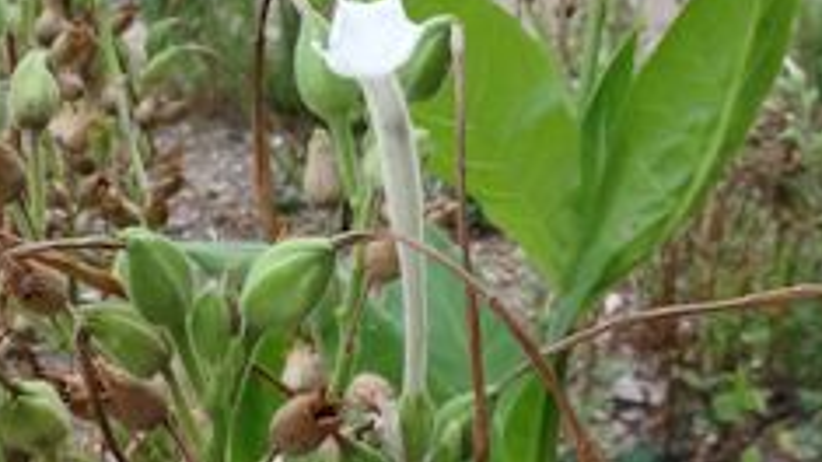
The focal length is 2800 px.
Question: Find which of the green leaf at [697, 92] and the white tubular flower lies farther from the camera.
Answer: That's the green leaf.

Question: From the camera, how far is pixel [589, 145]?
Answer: Roughly 92.6 cm from the viewpoint.

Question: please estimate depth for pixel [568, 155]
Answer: 92.8 cm or so.

